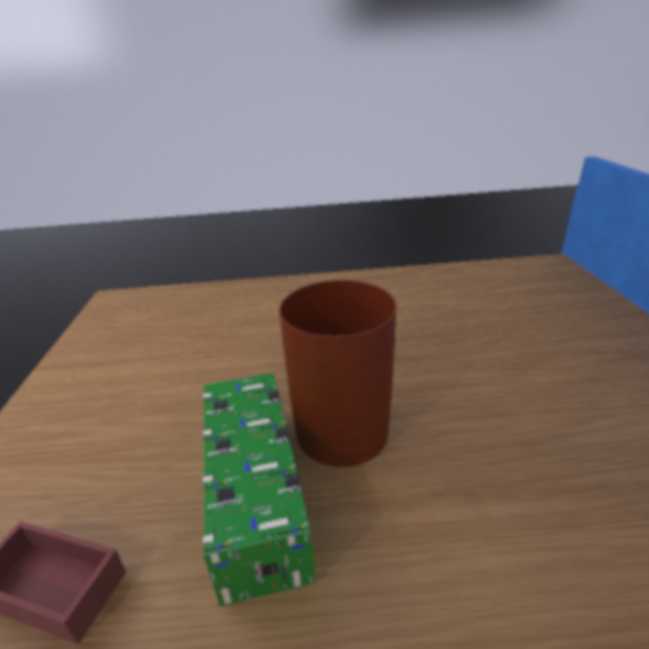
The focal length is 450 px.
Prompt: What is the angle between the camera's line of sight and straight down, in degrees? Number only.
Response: 59

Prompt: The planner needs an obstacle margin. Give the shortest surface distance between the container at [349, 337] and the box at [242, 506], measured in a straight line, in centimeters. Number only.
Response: 1

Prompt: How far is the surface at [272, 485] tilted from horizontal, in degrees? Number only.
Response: 0

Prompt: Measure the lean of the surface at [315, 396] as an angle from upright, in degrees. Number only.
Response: 1

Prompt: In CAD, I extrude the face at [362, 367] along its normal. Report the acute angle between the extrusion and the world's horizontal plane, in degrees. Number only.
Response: 0

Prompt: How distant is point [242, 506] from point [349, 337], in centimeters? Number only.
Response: 17

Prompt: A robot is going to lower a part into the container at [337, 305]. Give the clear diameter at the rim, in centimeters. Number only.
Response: 12

